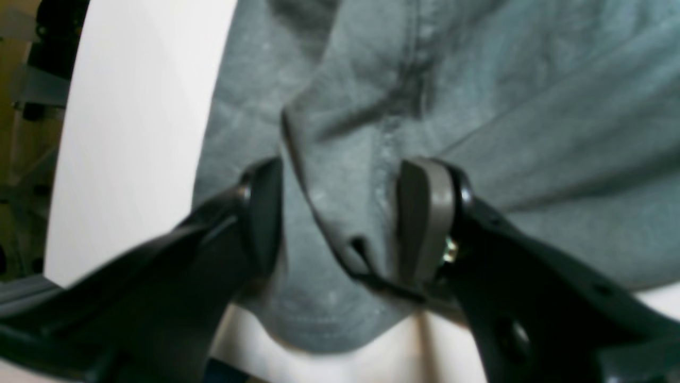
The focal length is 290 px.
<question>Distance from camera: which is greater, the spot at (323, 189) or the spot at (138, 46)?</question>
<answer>the spot at (138, 46)</answer>
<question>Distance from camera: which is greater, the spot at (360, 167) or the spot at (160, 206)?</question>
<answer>the spot at (160, 206)</answer>
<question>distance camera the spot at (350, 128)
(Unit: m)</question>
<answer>0.117 m</answer>
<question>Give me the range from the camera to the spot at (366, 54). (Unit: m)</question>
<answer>0.109 m</answer>
